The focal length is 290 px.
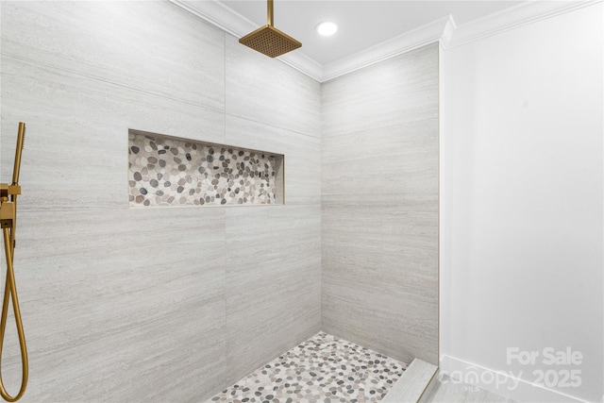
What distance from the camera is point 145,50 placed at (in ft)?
4.47

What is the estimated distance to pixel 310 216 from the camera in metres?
2.36

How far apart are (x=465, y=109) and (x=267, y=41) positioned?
4.58 feet

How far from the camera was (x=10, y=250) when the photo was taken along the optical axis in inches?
35.7

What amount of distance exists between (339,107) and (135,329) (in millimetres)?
2020

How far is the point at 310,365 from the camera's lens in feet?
6.48

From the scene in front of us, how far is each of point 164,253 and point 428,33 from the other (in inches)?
81.9

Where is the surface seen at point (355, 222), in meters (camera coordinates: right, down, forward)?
(0.42, 0.16, 2.25)

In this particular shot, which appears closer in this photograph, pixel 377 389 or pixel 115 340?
pixel 115 340

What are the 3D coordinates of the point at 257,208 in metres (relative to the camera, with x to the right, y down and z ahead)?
(-0.30, 0.04, 1.92)

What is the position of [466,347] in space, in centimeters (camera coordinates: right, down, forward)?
(111, 98, 193)

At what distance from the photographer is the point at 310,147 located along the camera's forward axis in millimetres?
2371

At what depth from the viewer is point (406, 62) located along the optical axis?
2.00 m

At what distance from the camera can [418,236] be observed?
6.39 feet

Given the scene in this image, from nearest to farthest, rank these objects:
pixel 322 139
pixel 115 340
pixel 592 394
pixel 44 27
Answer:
pixel 44 27 < pixel 115 340 < pixel 592 394 < pixel 322 139

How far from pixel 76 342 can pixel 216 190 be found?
3.20ft

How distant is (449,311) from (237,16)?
236 centimetres

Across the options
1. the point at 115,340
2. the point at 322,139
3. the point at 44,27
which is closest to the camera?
the point at 44,27

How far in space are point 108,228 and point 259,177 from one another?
1025 millimetres

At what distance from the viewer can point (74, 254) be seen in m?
1.16

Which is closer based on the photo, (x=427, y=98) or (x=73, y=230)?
(x=73, y=230)

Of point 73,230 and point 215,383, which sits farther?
point 215,383

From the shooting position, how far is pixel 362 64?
220cm
